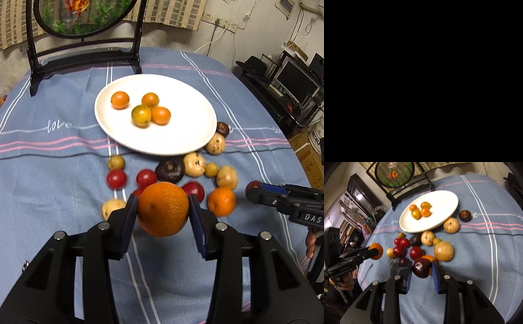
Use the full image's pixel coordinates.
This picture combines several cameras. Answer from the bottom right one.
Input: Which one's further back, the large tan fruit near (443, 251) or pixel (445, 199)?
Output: pixel (445, 199)
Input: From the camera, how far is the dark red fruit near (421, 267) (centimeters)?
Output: roughly 10.6cm
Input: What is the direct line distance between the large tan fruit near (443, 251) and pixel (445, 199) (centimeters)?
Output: roughly 23.9cm
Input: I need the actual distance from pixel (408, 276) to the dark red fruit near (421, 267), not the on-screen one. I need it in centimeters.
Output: roughly 2.7cm
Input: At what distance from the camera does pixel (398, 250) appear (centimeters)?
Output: roughly 22.8cm
